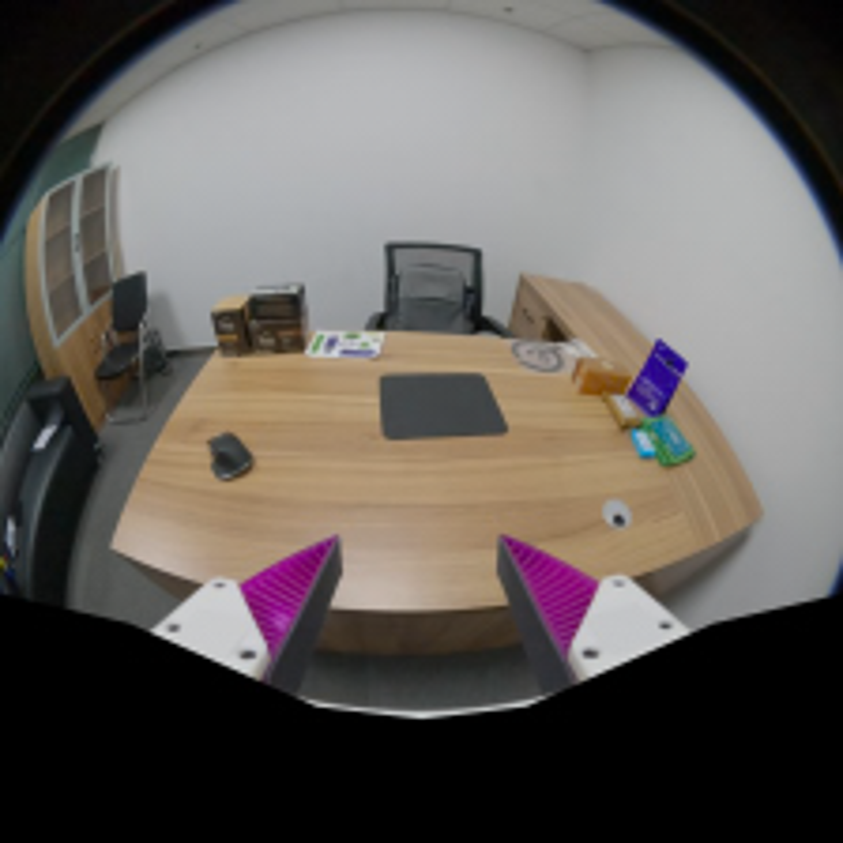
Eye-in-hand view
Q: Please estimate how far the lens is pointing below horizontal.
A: 43°.
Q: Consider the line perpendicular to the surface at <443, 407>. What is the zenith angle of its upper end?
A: 0°.
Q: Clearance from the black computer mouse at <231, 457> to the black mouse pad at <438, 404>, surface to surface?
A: 25.5 centimetres.
